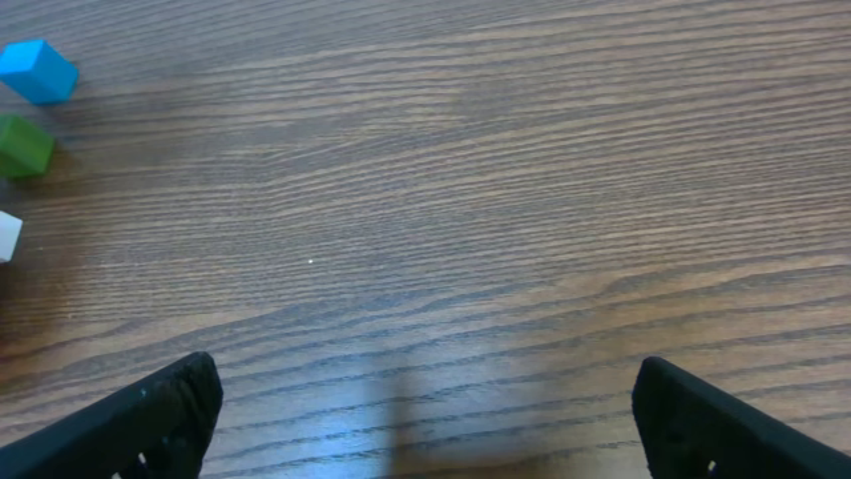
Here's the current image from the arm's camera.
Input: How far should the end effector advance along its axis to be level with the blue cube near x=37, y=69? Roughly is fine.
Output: Still 22 centimeters.
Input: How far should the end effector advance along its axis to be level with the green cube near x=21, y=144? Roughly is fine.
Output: Still 17 centimeters.
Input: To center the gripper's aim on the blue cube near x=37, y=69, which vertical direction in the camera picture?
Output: Camera frame says up.
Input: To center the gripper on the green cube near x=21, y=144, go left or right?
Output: The green cube near x=21, y=144? left.
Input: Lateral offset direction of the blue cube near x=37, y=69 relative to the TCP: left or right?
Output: Left.
